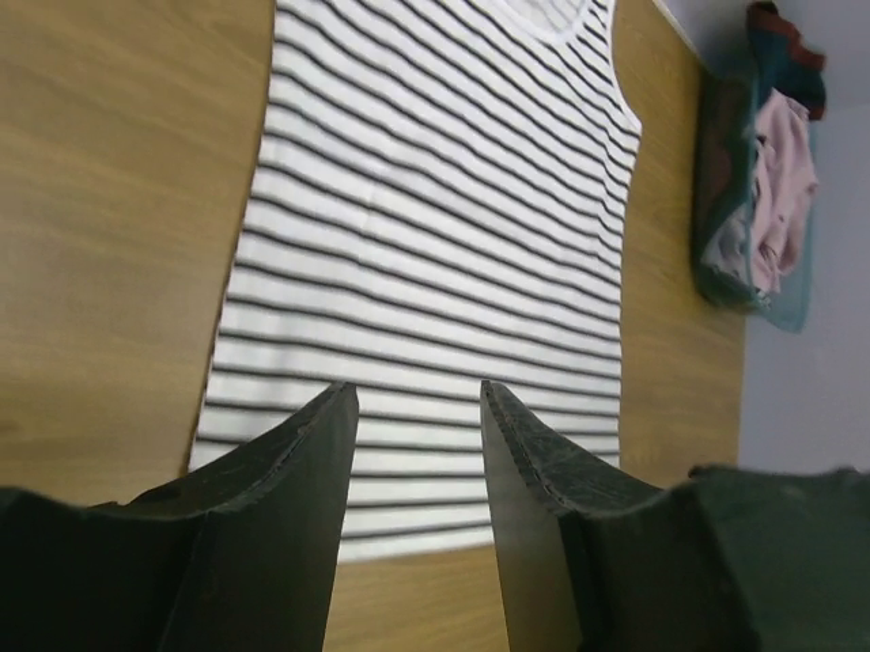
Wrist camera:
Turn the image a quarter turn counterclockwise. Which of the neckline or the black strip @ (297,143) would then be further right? the black strip
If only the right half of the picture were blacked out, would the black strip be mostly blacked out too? no
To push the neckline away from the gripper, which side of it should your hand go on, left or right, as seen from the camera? left
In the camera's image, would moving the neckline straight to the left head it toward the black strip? yes
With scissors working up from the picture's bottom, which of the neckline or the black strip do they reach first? the black strip
